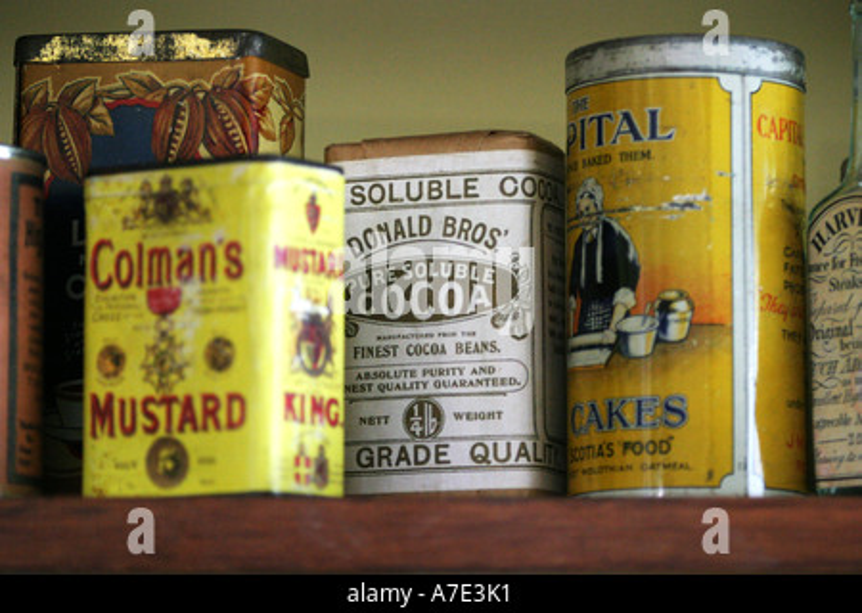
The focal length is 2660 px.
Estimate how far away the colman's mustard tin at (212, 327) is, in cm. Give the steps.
Opposite edges: (218, 160), (216, 495)
Real span ≈ 9.7 cm
Apparent span = √((218 − 216)² + (495 − 160)²) = 335 px
Distance = focal length × real span ÷ apparent span = 2660 × 9.7 ÷ 335 = 77.0 cm
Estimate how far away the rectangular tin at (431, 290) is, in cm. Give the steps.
Opposite edges: (449, 132), (454, 493)
Real span ≈ 11.3 cm
Apparent span = √((454 − 449)² + (493 − 132)²) = 361 px
Distance = focal length × real span ÷ apparent span = 2660 × 11.3 ÷ 361 = 83.3 cm
